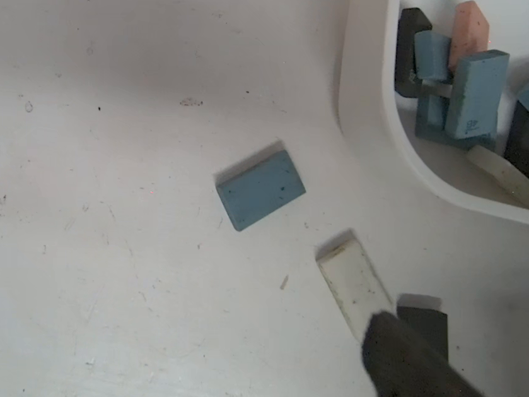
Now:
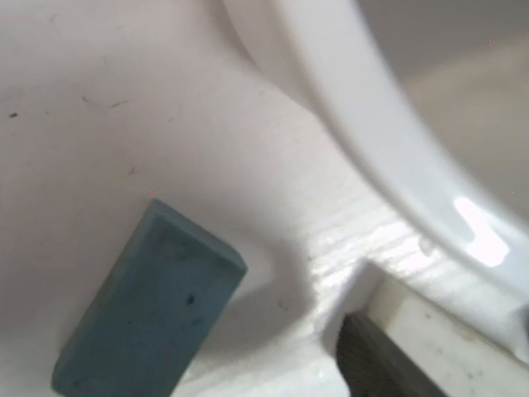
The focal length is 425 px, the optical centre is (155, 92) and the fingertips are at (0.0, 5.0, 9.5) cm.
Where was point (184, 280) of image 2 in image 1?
[283, 180]
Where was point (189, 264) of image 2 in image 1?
[288, 175]
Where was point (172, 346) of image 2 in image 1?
[268, 201]
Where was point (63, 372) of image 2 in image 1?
[223, 183]
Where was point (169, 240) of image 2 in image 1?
[285, 161]
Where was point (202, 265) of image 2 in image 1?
[292, 178]
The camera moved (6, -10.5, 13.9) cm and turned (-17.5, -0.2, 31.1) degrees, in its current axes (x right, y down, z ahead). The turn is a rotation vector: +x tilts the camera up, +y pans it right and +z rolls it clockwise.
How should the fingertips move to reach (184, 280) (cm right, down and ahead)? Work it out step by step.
Same point in image 1: (283, 180)
Lens distortion: small
Corrected for the turn = (283, 180) rotated by (17.5, 0.2, -31.1) degrees = (278, -25)
Shift in y = -25 - 280 = -305 px
Pixels from centre = -25 - 92 = -117 px
Depth = (focal length × move down - pixels from centre × move ahead) / shift = (425 × (-10.5) - (-117) × 13.9) / (-305) = (-4462.5 - (-1626.3)) / (-305) = -2836.2 / (-305) = 9.3 cm
Right of the camera ≈ 0.6 cm
Down from the camera ≈ 3.8 cm
Offset = (right, down, depth) - fingertips = (0.6, 3.8, 9.3) - (0.0, 5.0, 9.5) = (0.6, -1.2, -0.2) cm
Between the fingers? maybe
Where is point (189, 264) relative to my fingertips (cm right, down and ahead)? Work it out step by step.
Same point in image 1: (288, 175)
Lens distortion: small
Corrected for the turn = (288, 175) rotated by (17.5, 0.2, -31.1) degrees = (281, -32)
Shift in y = -32 - 264 = -296 px
Pixels from centre = -32 - 92 = -124 px
Depth = (focal length × move down - pixels from centre × move ahead) / shift = (425 × (-10.5) - (-124) × 13.9) / (-296) = (-4462.5 - (-1723.6)) / (-296) = -2738.9 / (-296) = 9.3 cm
Right of the camera ≈ 0.7 cm
Down from the camera ≈ 3.5 cm
Offset = (right, down, depth) - fingertips = (0.7, 3.5, 9.3) - (0.0, 5.0, 9.5) = (0.7, -1.5, -0.2) cm
Between the fingers? maybe
